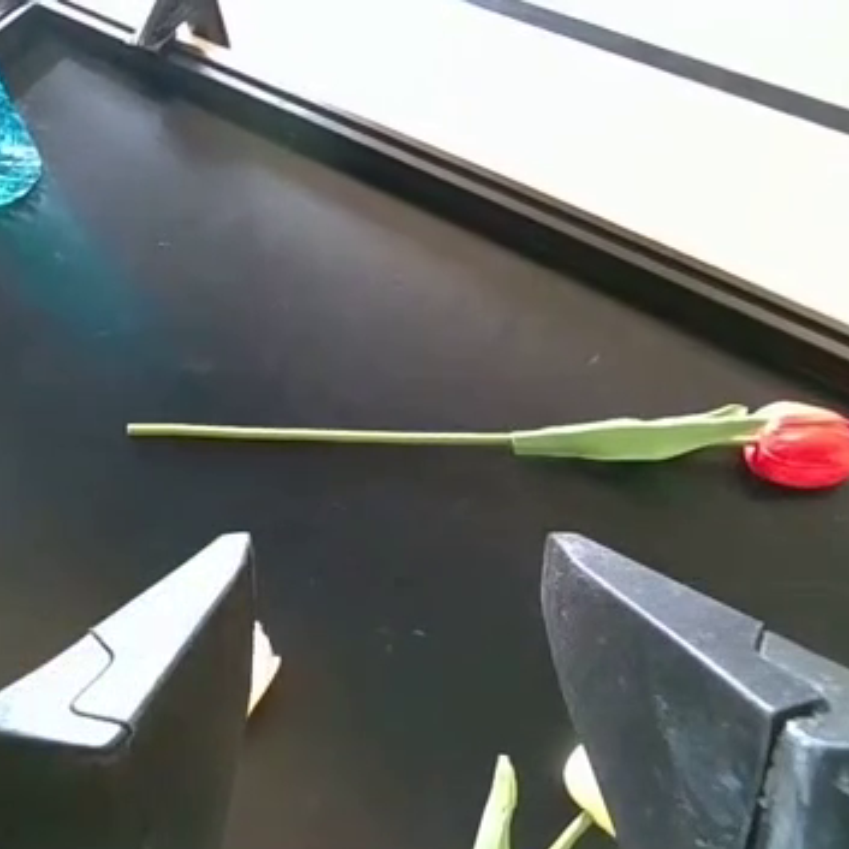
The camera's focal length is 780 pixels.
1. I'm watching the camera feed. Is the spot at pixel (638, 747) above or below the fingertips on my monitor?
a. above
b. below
b. below
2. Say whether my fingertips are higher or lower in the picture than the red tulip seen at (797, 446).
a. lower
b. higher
a. lower
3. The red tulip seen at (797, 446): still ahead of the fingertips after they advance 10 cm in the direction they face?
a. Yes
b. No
a. Yes
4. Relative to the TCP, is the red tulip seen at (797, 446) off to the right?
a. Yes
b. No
a. Yes
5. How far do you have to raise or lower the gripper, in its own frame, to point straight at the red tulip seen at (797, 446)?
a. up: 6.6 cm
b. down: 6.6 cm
b. down: 6.6 cm
